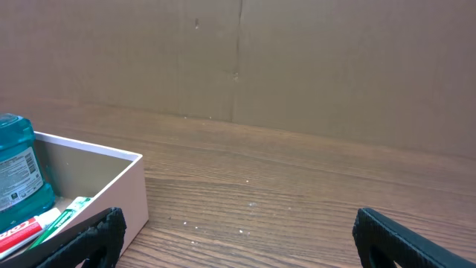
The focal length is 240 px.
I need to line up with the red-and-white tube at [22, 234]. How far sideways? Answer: 23.8cm to the left
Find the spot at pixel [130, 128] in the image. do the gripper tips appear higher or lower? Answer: Lower
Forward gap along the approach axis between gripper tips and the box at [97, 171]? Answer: Around 18.7cm
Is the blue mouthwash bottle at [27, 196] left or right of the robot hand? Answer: Left
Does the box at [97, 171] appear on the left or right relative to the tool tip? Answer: Left
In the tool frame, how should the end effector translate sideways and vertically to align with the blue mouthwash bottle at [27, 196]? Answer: 24.9cm to the left and 11.5cm down
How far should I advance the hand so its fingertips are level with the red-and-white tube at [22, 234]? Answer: Around 12.2cm
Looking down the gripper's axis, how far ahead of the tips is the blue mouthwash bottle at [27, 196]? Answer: Around 15.4cm
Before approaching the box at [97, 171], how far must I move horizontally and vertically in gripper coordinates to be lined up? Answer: 18.0cm to the left and 10.2cm down
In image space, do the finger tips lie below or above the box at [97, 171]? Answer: Below
